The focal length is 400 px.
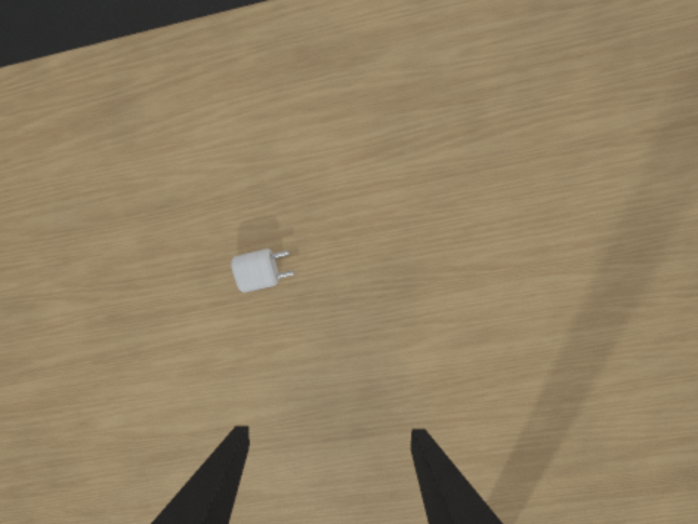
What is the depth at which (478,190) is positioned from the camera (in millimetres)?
368

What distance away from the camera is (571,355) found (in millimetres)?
396

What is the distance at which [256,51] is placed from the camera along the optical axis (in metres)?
0.347

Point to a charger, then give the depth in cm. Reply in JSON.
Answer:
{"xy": [258, 270], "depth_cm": 35.1}

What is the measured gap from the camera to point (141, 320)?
1.263ft

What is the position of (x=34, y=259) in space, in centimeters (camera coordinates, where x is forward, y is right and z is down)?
(37.3, -30.9, 0.2)

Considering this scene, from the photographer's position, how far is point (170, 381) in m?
0.397

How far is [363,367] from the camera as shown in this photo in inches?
15.60

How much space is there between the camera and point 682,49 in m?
0.352

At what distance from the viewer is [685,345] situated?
0.395 metres

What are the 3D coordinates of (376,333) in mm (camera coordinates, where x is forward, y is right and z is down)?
(390, 26, 76)
